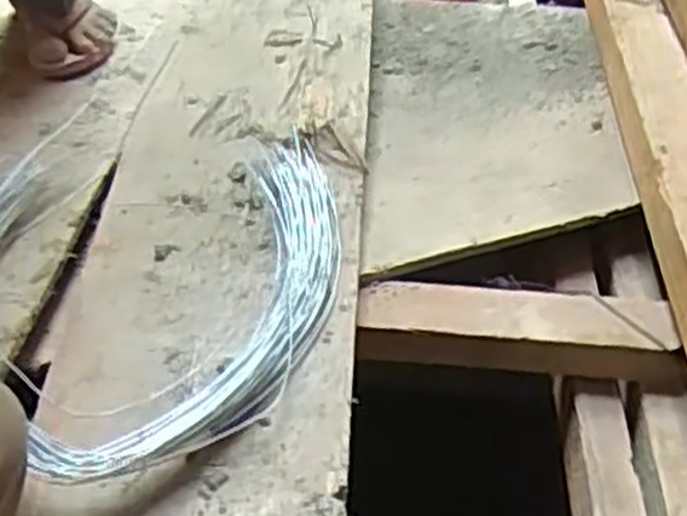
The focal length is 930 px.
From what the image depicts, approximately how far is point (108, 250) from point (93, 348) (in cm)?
10.8

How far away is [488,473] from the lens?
1878mm

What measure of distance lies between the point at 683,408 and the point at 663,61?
1.449 feet

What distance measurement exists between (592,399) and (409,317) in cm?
17.9

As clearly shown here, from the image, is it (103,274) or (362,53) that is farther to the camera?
(362,53)

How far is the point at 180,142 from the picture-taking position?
954 millimetres

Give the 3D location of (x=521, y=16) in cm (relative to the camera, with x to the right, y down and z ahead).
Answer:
(24.2, -32.7, 125.9)

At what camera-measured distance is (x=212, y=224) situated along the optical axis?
33.75 inches

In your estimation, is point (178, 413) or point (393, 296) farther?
point (393, 296)

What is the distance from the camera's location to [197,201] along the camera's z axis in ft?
2.888

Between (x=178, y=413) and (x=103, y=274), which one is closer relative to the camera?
(x=178, y=413)

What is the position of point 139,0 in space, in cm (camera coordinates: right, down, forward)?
(-26.1, -32.9, 119.1)

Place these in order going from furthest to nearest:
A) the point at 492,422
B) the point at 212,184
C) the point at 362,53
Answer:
the point at 492,422 → the point at 362,53 → the point at 212,184

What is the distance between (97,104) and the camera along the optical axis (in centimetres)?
103.5

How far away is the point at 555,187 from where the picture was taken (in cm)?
96.1

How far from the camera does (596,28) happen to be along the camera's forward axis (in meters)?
1.182

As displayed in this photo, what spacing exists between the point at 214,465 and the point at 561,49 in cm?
74.6

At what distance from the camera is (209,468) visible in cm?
69.0

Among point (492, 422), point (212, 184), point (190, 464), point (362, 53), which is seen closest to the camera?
point (190, 464)

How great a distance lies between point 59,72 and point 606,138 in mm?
628

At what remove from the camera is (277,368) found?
29.01 inches

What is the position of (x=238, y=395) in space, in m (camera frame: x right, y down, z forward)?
(-0.079, 0.103, 0.706)

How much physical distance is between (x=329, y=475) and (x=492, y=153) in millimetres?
456
